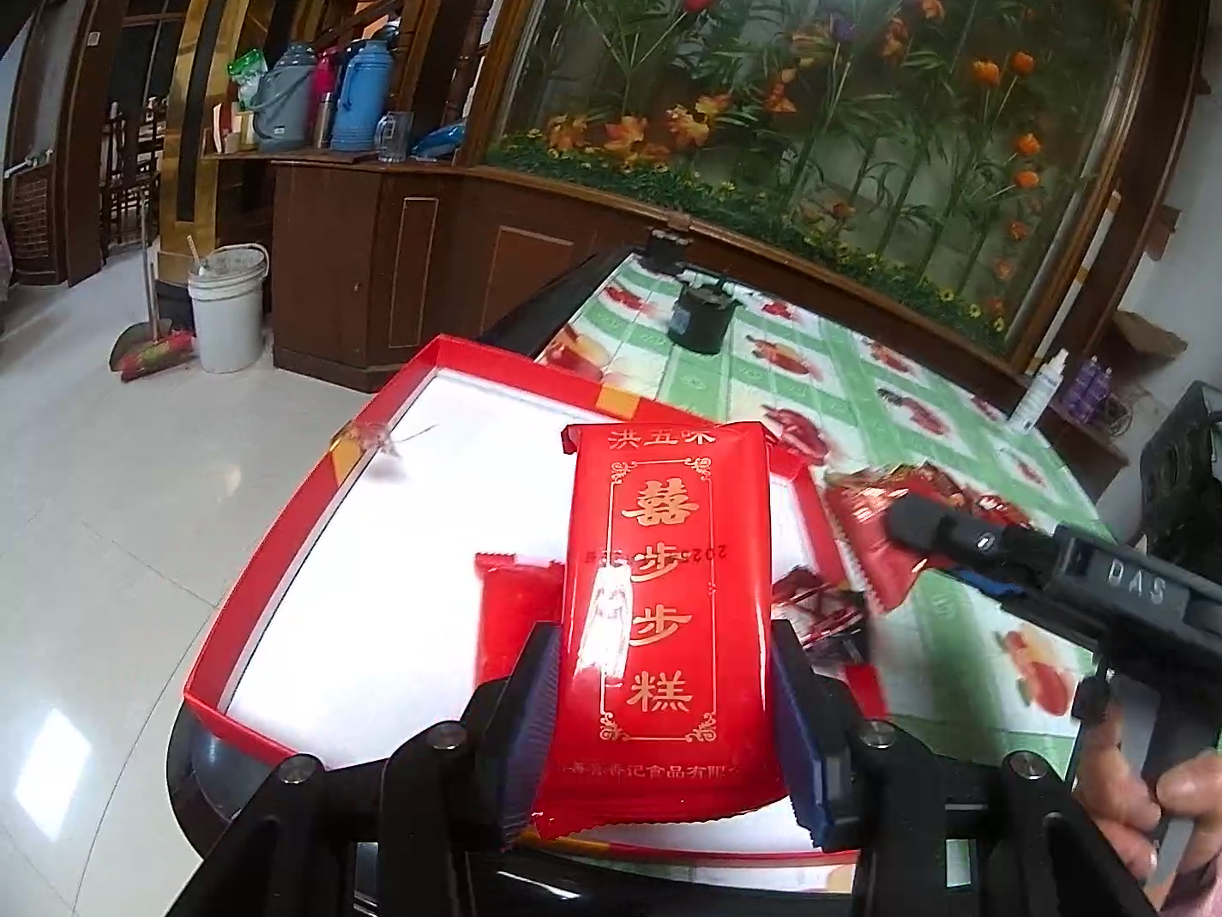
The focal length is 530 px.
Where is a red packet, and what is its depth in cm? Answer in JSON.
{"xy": [665, 729], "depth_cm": 10.0}
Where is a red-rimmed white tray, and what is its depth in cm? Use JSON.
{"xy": [340, 644], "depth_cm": 16.3}
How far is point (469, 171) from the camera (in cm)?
118.3
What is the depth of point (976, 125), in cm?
105.0
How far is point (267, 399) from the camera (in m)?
1.311
